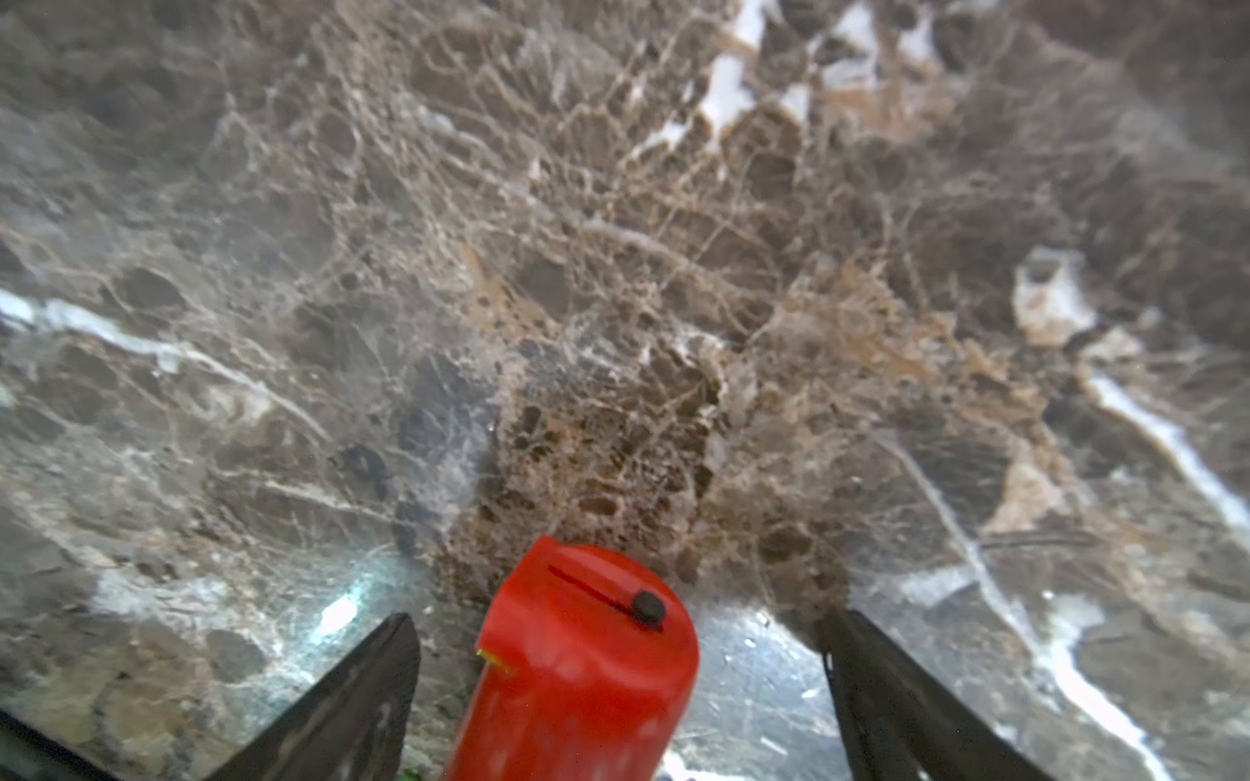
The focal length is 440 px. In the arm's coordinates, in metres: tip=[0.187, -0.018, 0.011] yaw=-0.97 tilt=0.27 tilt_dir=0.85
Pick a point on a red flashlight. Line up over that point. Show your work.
Red flashlight: at (582, 676)
Spot straight below the gripper: (619, 637)
Offset right in the image: about -0.004 m
Offset up in the image: about 0.015 m (measured in the arm's xy plane; from this camera angle, the point appears below the landing spot)
Image right, in the arm's axes = (cos(yaw), sin(yaw)) = (cos(-0.97), sin(-0.97)) = (0.565, -0.825)
Image up, in the arm's axes = (-sin(yaw), cos(yaw)) = (0.825, 0.565)
Move = offset right * image right + offset up * image up = -0.004 * (0.565, -0.825) + 0.015 * (0.825, 0.565) = (0.010, 0.012) m
Goal = tip + move = (0.187, -0.018) + (0.010, 0.012) = (0.197, -0.006) m
Length of the move = sqrt(0.010^2 + 0.012^2) = 0.016 m
Lined up before moving (within 0.02 m)? 0.016 < 0.02, so yes
